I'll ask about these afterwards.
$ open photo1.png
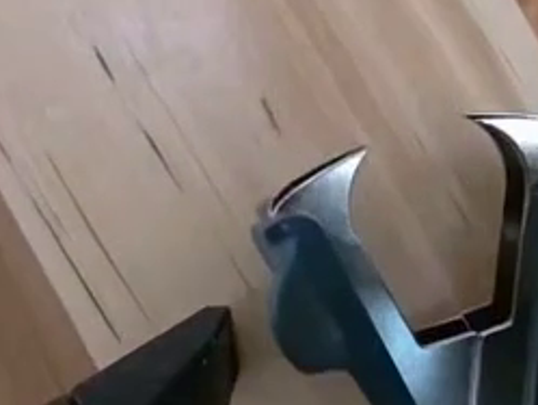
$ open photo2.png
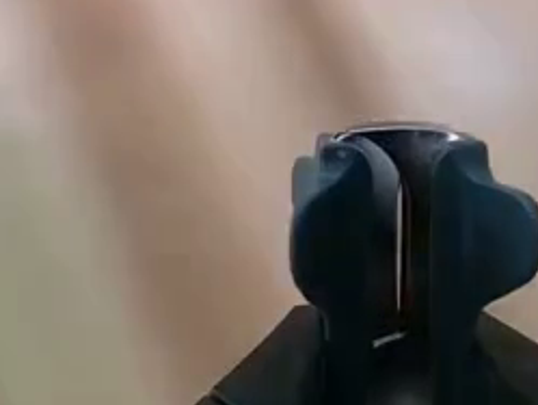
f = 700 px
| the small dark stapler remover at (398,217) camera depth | 8.7 centimeters. |
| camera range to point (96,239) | 19.8 centimeters. |
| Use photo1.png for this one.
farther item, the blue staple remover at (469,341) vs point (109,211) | Point (109,211). |
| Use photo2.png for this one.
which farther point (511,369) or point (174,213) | Point (174,213). |
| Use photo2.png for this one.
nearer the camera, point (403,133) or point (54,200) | Point (403,133). |
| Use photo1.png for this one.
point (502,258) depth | 9.6 centimeters. |
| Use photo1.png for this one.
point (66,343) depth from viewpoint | 11.2 centimeters. |
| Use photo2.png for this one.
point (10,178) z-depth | 21.3 centimeters. |
